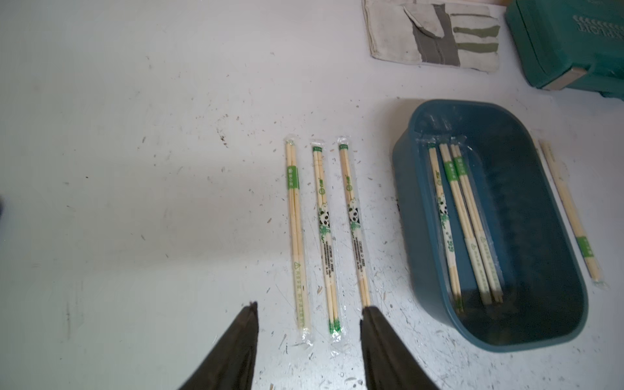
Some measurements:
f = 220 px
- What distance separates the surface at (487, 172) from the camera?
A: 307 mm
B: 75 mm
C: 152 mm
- A
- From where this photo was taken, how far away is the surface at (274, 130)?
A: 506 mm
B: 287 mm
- B
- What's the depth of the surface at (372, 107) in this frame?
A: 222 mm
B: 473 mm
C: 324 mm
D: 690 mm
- C
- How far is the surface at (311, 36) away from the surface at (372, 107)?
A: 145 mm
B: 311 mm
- A
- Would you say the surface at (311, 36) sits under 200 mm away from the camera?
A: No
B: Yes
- A
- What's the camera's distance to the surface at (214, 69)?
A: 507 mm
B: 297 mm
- B
